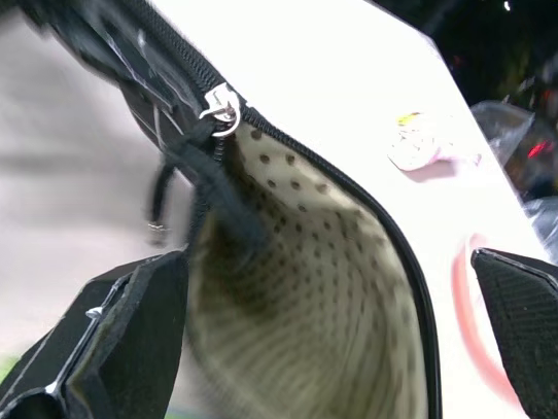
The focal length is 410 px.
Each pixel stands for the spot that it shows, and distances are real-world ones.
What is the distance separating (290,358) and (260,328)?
1.9 centimetres

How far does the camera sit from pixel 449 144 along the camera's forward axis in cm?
42.8

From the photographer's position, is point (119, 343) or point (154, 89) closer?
point (119, 343)

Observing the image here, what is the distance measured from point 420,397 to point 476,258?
0.053 m

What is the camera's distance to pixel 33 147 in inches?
8.38

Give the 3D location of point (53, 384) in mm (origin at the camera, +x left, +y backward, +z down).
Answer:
(31, -55, 24)

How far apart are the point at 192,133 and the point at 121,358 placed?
0.278 ft

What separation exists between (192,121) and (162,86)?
0.017 meters

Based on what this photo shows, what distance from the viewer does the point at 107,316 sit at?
0.066 meters

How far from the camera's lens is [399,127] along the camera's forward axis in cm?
40.3

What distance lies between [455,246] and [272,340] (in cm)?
27.2

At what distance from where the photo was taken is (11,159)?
20.4cm

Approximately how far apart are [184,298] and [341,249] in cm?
6.8

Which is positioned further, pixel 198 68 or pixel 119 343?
pixel 198 68

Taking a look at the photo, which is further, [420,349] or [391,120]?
[391,120]

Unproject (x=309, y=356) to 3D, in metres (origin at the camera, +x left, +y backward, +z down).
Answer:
(-0.013, -0.174, 0.064)

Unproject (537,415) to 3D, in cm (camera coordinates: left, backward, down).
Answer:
(-4.9, -7.5, 3.9)

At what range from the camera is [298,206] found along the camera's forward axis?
0.147 m

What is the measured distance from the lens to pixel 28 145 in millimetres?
212

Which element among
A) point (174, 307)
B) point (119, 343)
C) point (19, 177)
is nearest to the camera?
point (119, 343)

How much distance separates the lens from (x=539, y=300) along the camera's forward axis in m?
0.075

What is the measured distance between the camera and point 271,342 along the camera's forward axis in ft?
0.591

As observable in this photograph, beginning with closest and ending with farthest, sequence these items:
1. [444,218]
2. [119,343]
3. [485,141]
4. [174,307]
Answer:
[119,343] → [174,307] → [444,218] → [485,141]
